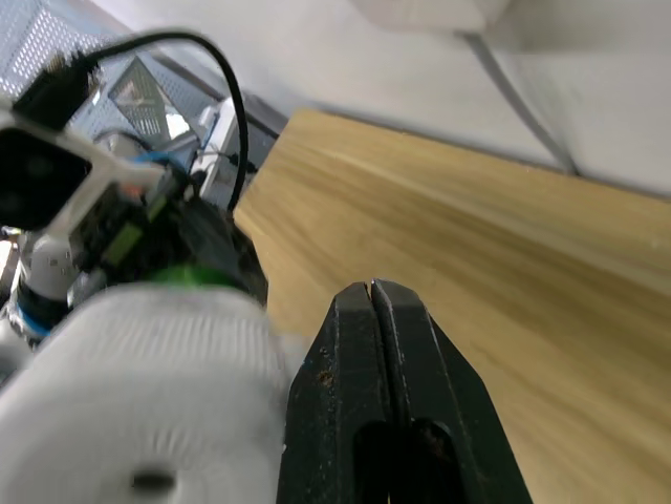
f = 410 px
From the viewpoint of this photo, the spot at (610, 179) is 30.7 cm away.
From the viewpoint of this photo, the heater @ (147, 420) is 7.3 cm away.
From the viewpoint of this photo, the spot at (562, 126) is 28.7 cm away.
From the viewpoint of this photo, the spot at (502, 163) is 36.4 cm away.
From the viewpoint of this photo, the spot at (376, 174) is 48.8 cm away.
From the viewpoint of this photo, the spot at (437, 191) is 41.0 cm away.
